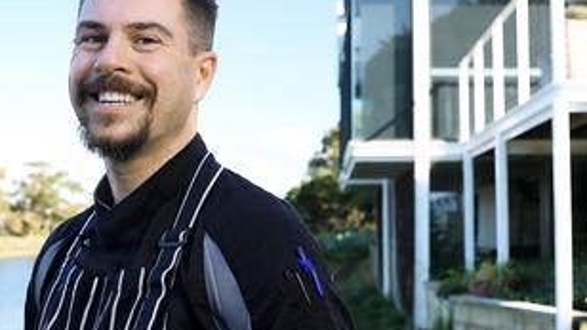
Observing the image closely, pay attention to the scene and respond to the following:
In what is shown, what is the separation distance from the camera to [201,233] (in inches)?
53.0

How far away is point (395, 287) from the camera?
17.6 metres

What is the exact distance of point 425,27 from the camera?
44.0 ft

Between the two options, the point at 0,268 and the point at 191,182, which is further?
the point at 0,268

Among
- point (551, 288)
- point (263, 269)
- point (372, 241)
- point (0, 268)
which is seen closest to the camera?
point (263, 269)

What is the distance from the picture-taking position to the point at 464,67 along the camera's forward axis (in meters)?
12.2

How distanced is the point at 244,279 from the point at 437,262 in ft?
45.6

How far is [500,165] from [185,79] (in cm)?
893

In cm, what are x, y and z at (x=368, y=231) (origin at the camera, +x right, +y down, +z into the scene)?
(236, 208, 3134)

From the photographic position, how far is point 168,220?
4.66ft

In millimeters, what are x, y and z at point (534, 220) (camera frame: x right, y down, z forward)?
(4007, 915, 16613)

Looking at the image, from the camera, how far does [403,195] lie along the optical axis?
1640 centimetres

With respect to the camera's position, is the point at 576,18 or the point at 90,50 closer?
the point at 90,50

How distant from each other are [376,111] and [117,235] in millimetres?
12652

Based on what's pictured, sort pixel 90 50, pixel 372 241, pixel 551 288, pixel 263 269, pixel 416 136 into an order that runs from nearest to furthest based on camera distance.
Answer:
pixel 263 269, pixel 90 50, pixel 551 288, pixel 416 136, pixel 372 241

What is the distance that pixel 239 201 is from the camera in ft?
4.53

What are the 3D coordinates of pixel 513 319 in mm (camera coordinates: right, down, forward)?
(1940, 1357, 8855)

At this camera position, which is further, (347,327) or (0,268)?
(0,268)

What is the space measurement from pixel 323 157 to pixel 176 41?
150 feet

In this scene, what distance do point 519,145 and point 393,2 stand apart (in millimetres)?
3828

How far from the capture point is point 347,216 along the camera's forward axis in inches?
1549

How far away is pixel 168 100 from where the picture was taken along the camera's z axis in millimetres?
1483

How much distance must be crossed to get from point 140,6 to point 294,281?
19.0 inches
